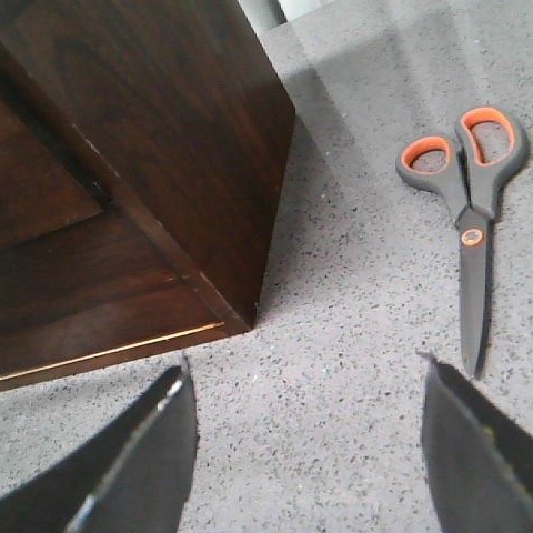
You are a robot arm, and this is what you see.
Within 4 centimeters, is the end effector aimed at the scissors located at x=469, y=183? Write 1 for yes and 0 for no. 0
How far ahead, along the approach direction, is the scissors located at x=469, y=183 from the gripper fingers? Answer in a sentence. The approach-axis offset between the TCP and the scissors located at x=469, y=183 is 17.0 centimeters.
